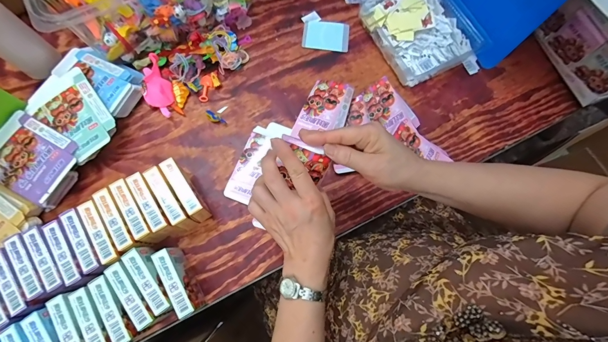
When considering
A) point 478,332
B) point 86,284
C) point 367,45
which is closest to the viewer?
point 478,332

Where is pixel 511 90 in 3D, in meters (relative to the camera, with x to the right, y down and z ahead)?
(0.390, -0.151, 0.566)

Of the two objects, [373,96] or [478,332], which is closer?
[478,332]

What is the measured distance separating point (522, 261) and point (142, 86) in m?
0.582

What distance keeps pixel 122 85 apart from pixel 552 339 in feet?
2.016

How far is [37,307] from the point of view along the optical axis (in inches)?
15.18

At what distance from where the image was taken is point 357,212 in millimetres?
491

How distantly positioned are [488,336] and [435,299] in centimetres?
4.9

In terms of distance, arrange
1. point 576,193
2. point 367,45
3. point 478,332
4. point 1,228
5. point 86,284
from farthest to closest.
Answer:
point 367,45 → point 1,228 → point 86,284 → point 576,193 → point 478,332

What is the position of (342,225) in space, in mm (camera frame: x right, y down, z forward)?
(63, 88, 486)

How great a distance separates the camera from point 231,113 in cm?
53.7

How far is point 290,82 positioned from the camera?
558 mm

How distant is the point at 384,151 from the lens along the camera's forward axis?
332 millimetres

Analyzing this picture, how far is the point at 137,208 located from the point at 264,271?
0.206 meters

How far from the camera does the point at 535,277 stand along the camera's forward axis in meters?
0.216

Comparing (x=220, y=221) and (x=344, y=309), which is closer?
(x=344, y=309)

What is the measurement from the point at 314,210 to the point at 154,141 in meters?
0.341

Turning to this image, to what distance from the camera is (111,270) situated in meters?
0.400

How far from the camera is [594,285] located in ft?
0.642

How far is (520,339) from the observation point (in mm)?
190

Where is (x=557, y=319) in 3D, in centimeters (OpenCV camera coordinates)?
(15.8, 9.3, 18.7)

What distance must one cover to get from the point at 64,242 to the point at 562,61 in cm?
86.4

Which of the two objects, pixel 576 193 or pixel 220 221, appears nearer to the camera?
pixel 576 193
